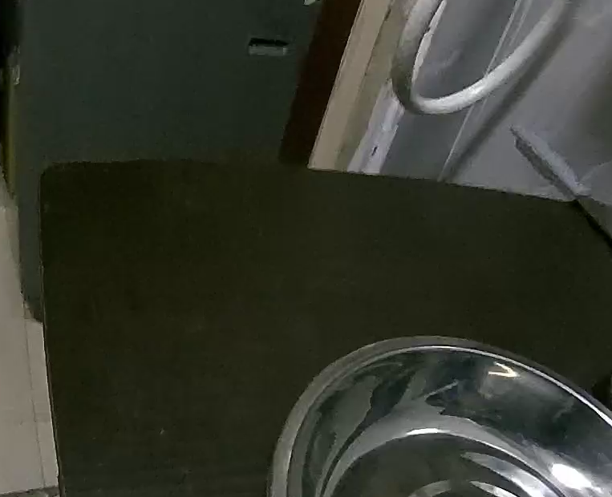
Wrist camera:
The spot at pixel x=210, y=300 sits 10.1 inches from the camera.
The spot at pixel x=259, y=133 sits 42.6 inches from the camera.
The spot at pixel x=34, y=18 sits 31.5 inches from the camera.
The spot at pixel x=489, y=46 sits 24.8 inches from the camera.
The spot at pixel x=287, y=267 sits 11.4 inches from the camera.
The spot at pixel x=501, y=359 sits 8.1 inches from the camera.
